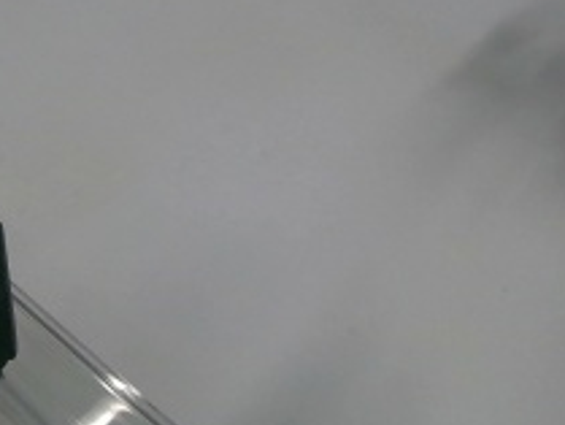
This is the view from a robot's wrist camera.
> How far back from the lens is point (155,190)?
around 26.2 cm
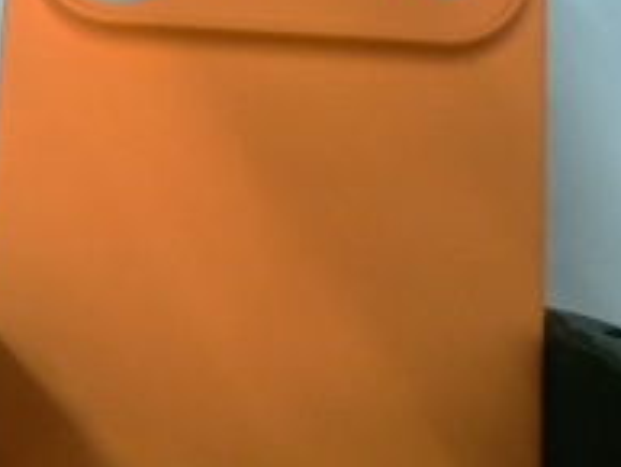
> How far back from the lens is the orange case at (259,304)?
around 8.1 cm
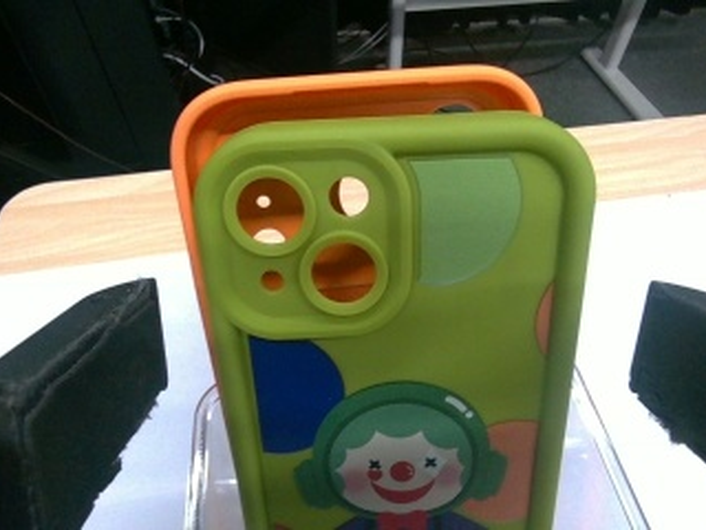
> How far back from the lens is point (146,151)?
around 117.8 cm
